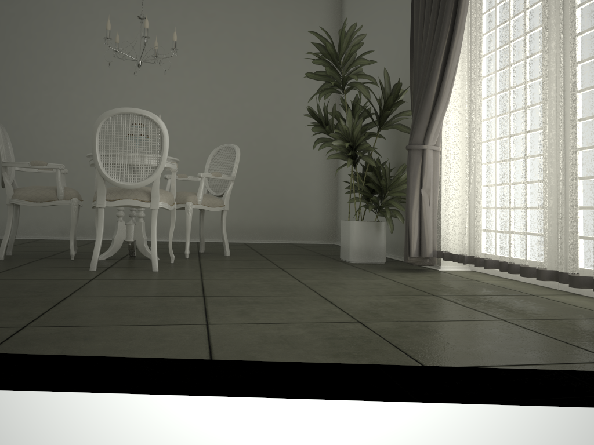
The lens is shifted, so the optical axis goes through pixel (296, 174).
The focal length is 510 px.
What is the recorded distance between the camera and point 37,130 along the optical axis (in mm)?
6261

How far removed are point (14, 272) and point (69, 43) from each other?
4.10 meters

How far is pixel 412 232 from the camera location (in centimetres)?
373

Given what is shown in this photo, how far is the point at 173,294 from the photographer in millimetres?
2512

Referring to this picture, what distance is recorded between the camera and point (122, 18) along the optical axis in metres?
6.55

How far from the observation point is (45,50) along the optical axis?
20.8 feet

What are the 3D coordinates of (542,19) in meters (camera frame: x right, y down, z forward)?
(1.34, -0.84, 2.79)

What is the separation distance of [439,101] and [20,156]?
508cm

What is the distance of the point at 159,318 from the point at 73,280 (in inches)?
47.0

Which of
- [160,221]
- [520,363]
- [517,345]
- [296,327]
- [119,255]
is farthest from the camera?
[160,221]

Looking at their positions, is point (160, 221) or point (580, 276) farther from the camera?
point (160, 221)

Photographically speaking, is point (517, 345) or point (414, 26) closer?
point (517, 345)

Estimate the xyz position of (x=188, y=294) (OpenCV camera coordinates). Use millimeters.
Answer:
(-533, 592, 2525)

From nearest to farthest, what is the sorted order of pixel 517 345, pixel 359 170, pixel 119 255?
pixel 517 345, pixel 119 255, pixel 359 170

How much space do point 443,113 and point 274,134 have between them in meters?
3.43

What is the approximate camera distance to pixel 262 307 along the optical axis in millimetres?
2219

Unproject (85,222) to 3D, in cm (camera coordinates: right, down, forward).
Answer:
(-260, 60, 630)

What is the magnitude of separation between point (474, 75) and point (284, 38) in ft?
12.8

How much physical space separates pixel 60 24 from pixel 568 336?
649 centimetres

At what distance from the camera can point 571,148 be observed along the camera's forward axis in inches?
98.0

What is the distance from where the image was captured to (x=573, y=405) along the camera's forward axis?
144 centimetres

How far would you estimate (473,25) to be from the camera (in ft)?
11.5

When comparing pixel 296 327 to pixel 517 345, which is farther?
pixel 296 327
